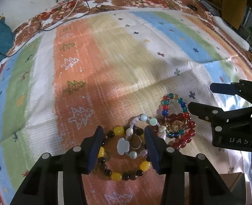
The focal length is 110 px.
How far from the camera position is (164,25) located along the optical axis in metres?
0.310

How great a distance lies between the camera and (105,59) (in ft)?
0.682

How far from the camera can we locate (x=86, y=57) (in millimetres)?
210

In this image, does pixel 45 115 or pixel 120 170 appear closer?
pixel 120 170

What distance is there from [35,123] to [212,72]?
39.1 cm

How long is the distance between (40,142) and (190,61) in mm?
335

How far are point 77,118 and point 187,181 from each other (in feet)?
0.630

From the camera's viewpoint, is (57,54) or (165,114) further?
(57,54)

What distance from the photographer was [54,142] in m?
0.128

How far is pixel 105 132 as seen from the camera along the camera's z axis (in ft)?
0.478

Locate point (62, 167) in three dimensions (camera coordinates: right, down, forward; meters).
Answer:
(-0.047, 0.048, 0.060)

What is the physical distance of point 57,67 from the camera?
196 millimetres

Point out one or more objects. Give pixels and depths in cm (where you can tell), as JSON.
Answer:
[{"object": "pastel bead bracelet", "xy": [144, 117]}, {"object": "multicolour bracelet", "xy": [170, 97]}, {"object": "striped blanket", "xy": [89, 76], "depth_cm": 18.7}, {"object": "metal ring", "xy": [135, 142]}, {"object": "yellow-and-dark bead bracelet", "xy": [116, 176]}, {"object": "pale cloud-shaped charm", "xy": [123, 144], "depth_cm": 13.5}]

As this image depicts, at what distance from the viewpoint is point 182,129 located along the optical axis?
148mm

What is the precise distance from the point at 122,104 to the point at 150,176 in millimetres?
112

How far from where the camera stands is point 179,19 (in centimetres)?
37.4

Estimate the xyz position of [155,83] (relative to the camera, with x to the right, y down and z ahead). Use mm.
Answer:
(52, -32, 182)
